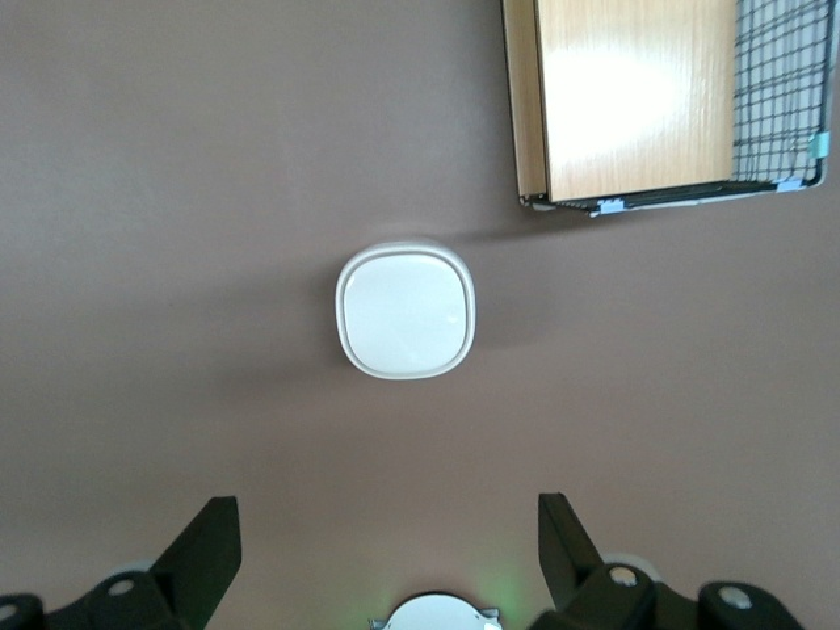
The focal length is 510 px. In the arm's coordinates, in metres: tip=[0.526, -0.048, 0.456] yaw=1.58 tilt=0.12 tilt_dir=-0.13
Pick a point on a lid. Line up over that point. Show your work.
Lid: pixel (404, 309)
Going straight down, the gripper lands at: (422, 286)
Gap right in the image: about -0.017 m
Gap up in the image: about -0.021 m
Image right, in the arm's axes = (cos(yaw), sin(yaw)) = (cos(1.58), sin(1.58)) = (-0.009, 1.000)
Image up, in the arm's axes = (-sin(yaw), cos(yaw)) = (-1.000, -0.009)
Move = gap right * image right + gap up * image up = -0.017 * (-0.009, 1.000) + (-0.021) * (-1.000, -0.009) = (0.021, -0.017) m
New position = tip + move = (0.526, -0.048) + (0.021, -0.017) = (0.547, -0.065) m
Distance to move = sqrt(0.021^2 + (-0.017)^2) = 0.027 m
Lined up before the move (within 0.02 m)? 0.027 >= 0.02, so no
